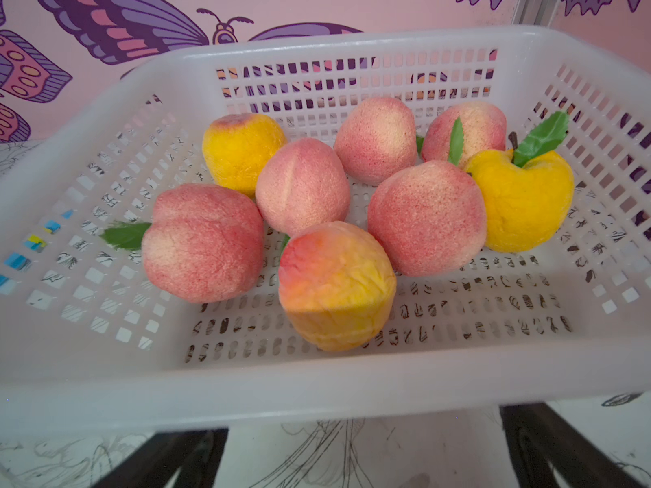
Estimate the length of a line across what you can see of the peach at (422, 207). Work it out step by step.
Real span ≈ 6.4 cm
Edge pixels: (398, 172), (461, 266)
Span in pixels = √((461 - 398)² + (266 - 172)²) = 113 px
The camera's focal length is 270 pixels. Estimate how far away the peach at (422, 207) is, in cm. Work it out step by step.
Distance from the camera = focal length × real span / span in pixels = 270 × 6.4 / 113 = 15.3 cm
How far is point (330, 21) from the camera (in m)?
0.35
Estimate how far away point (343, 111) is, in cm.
25.5
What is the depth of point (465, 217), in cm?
15.0
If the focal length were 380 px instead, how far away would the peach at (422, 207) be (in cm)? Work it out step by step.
Distance from the camera = focal length × real span / span in pixels = 380 × 6.4 / 113 = 21.5 cm
